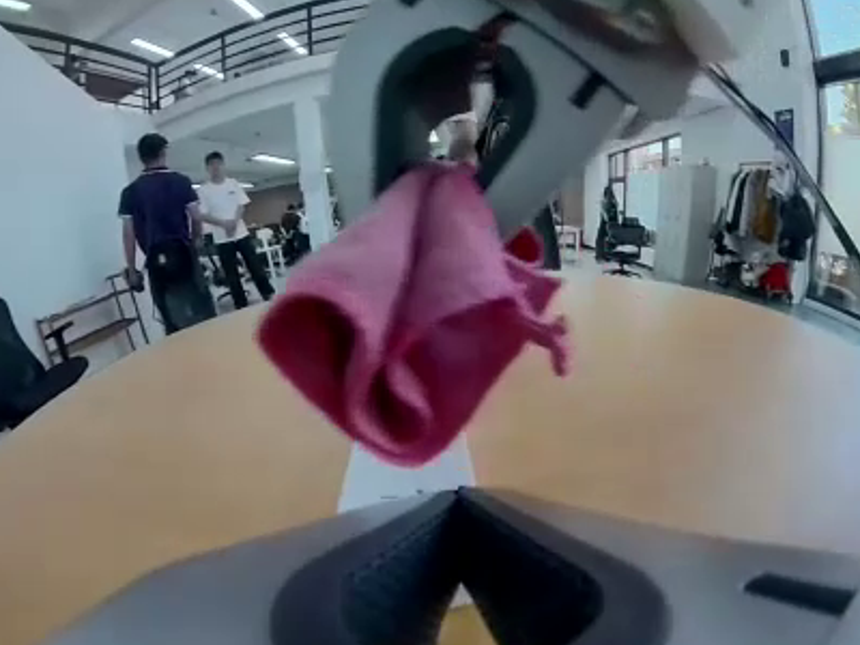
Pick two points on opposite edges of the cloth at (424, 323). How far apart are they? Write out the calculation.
Real size ≈ 6.6 cm
Opposite edges: (345, 231), (485, 394)
Size in the image = √((485 - 345)² + (394 - 231)²) = 215 px
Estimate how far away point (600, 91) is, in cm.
10.0
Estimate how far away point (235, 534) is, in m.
0.147
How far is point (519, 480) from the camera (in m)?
0.191
